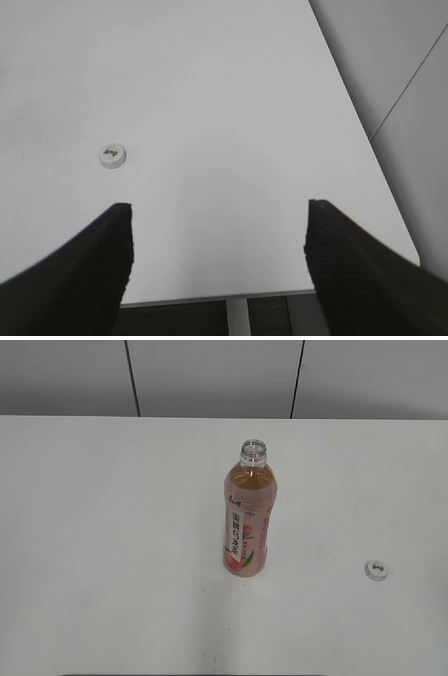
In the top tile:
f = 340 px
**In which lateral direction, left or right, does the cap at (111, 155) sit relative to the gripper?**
Left

